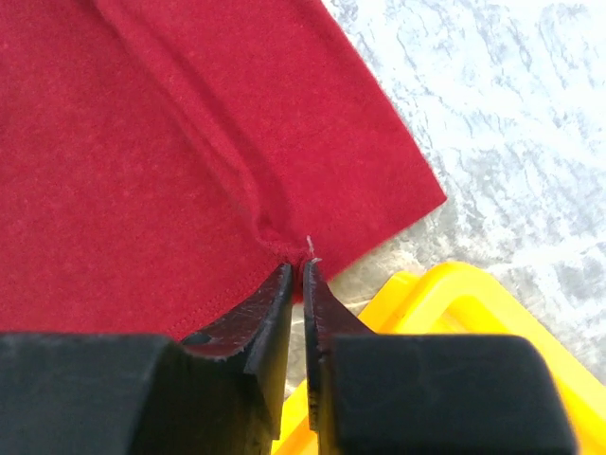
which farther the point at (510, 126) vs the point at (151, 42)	the point at (510, 126)
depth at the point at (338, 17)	187 mm
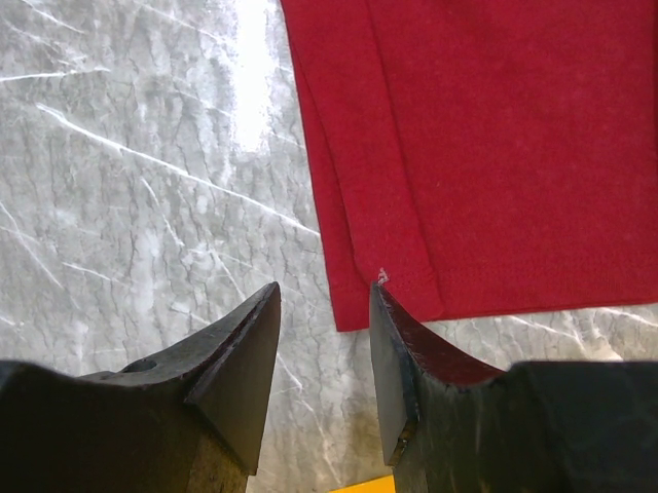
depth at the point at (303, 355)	230 mm
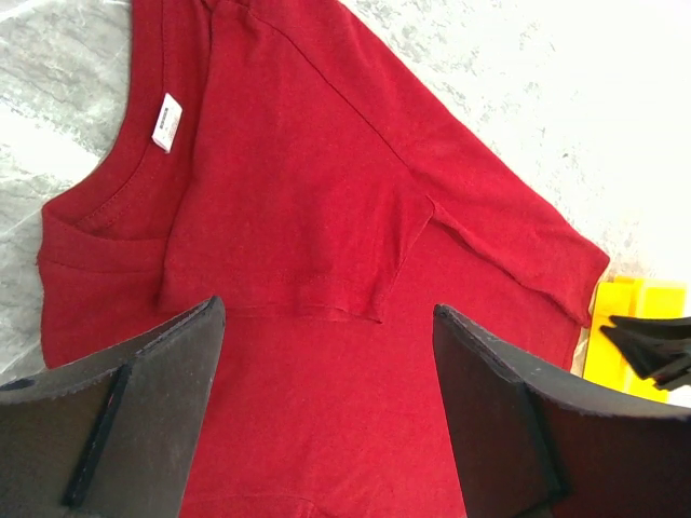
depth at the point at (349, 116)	309 mm
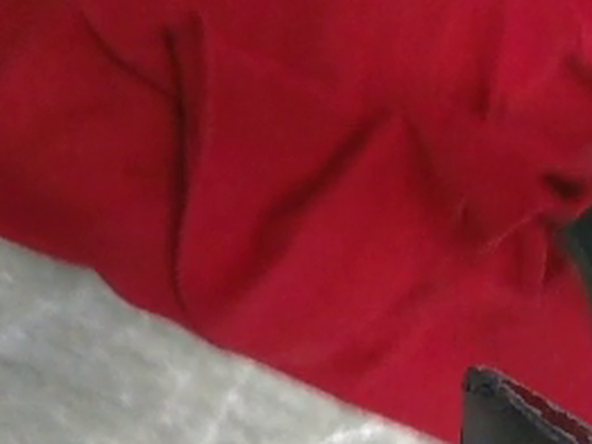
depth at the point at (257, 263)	331 mm
